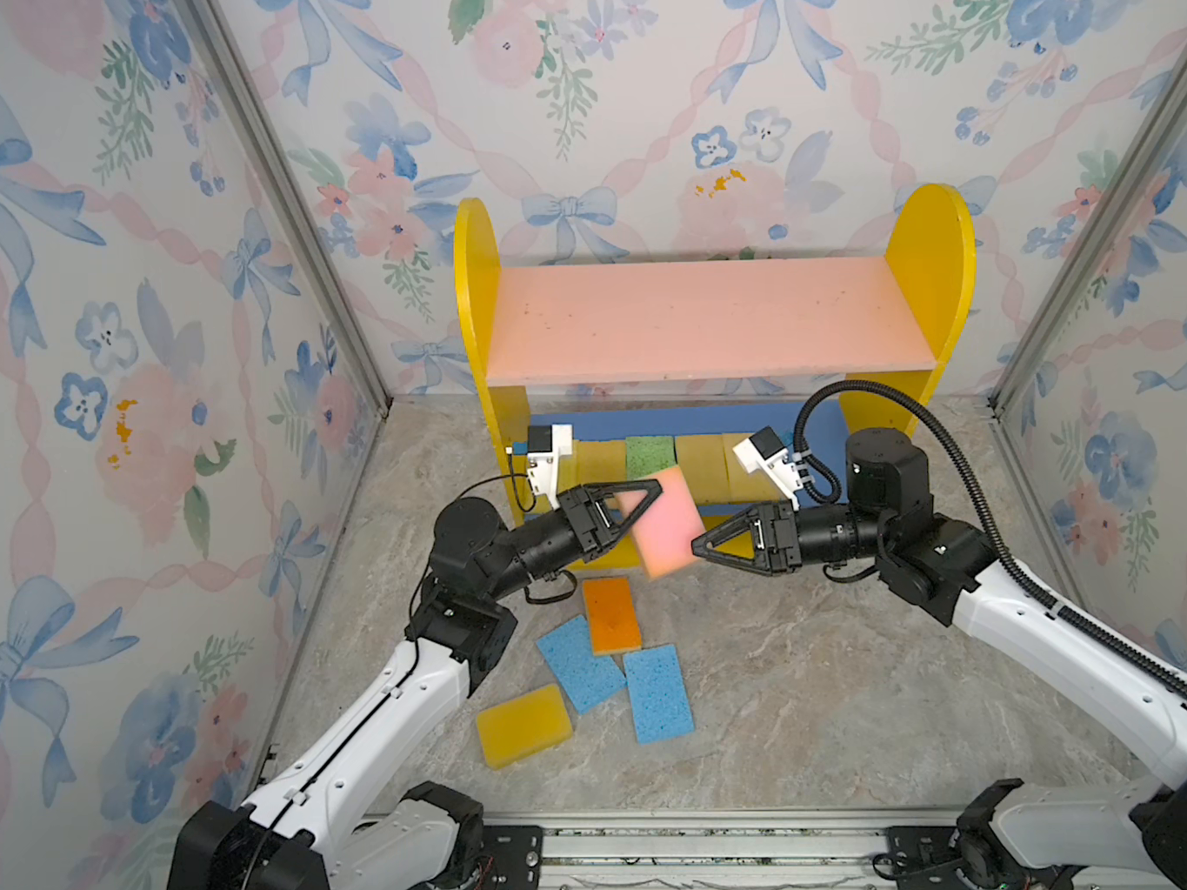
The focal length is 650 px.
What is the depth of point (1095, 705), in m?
0.474
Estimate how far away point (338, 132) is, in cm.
88.6
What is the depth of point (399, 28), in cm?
80.0
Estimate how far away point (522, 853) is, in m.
0.759
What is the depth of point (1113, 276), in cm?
98.1
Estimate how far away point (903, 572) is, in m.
0.563
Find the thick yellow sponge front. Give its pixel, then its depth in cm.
(515, 729), 84.2 cm
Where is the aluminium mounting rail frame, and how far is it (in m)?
(601, 872), 0.757 m
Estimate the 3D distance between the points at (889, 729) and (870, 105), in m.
0.830
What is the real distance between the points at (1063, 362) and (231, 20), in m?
1.290
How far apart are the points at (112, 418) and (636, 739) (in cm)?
67.5
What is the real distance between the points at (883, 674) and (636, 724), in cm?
34.9
